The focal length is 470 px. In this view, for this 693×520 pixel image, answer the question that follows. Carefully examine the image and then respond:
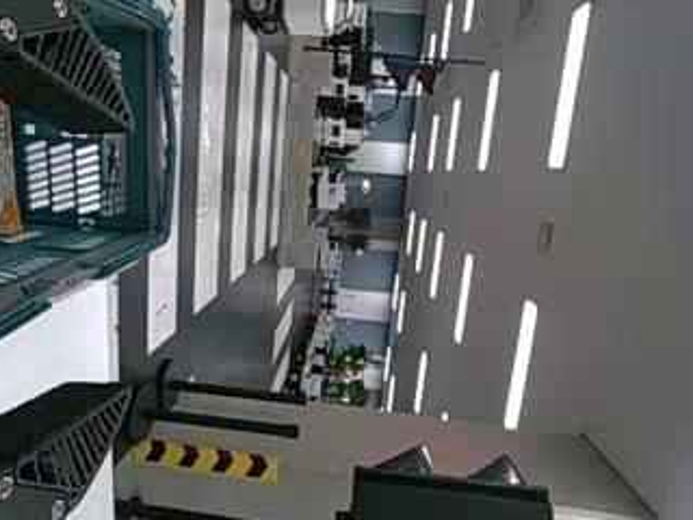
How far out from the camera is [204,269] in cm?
340.3

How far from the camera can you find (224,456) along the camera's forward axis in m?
2.485

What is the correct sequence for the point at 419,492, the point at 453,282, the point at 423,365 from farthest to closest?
the point at 423,365
the point at 453,282
the point at 419,492

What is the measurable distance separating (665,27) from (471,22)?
5.647 metres

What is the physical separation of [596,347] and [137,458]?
2873 mm

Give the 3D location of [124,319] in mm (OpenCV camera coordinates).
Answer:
(-1097, 295, 2227)

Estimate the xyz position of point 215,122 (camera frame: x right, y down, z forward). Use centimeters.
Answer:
(-94.1, -98.7, 328.6)

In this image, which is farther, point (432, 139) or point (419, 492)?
point (432, 139)

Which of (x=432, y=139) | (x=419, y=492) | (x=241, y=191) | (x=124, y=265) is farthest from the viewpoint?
(x=432, y=139)

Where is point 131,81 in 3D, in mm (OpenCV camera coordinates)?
(-191, -159, 398)

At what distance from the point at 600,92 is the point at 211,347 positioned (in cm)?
350.1

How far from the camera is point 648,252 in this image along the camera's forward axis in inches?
107.94

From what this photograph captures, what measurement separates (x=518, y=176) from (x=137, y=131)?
5057mm

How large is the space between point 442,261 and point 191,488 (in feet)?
21.363

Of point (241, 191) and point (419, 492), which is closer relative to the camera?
point (419, 492)

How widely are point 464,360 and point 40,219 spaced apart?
632.5cm

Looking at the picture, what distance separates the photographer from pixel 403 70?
20.135 feet

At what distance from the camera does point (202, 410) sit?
3.059m

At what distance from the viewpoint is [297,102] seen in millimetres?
6707

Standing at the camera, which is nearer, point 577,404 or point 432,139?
point 577,404

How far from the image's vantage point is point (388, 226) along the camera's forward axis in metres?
12.787

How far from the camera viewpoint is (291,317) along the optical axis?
894.1cm

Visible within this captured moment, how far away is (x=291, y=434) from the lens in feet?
7.965
